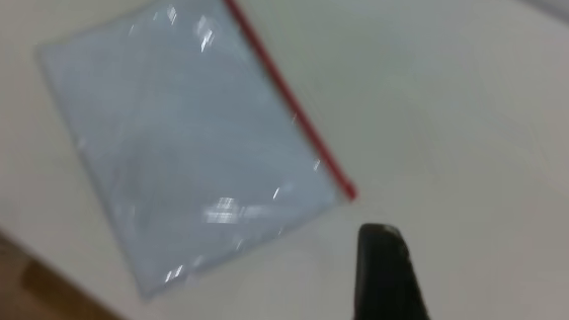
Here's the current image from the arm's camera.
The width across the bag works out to 23.0 cm.
